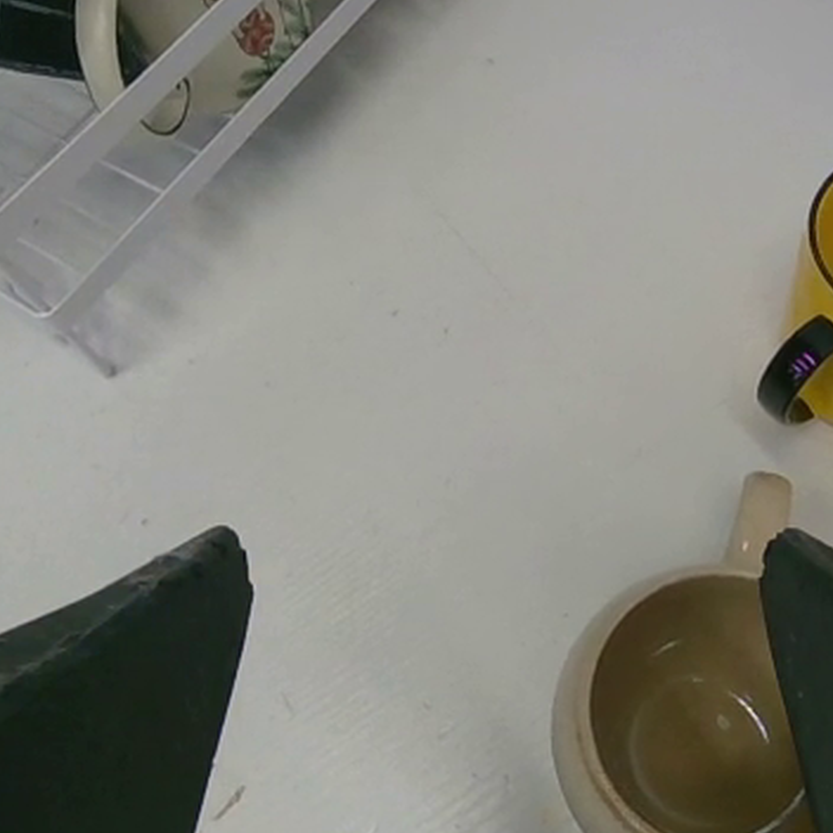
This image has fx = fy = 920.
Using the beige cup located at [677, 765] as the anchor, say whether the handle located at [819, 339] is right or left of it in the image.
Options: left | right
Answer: right
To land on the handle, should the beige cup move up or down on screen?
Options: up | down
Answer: up
